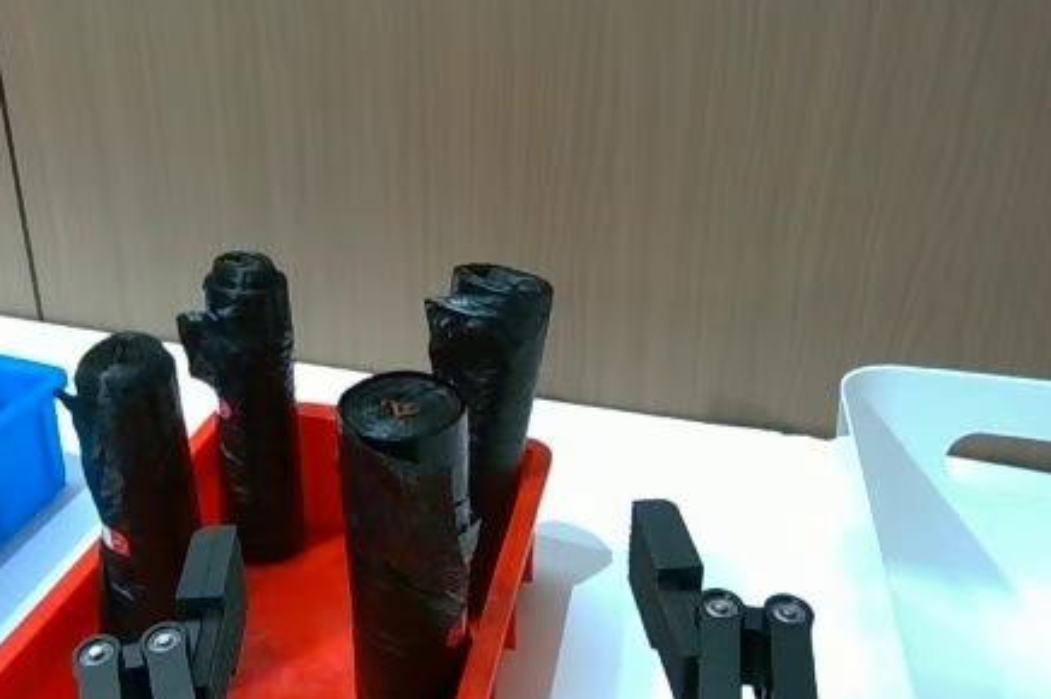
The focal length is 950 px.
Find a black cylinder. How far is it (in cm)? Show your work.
Pixel: (410, 531)
Edges: (349, 559), (472, 550)
Apparent size = √((472 − 349)² + (559 − 550)²) = 123 px
Actual size ≈ 4.4 cm
Depth = focal length × actual size / apparent size = 950 × 4.4 / 123 = 34.0 cm
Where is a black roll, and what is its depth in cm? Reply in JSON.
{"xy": [239, 338], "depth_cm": 44.1}
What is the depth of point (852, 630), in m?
0.370
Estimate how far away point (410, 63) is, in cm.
59.5
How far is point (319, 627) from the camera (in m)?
0.450
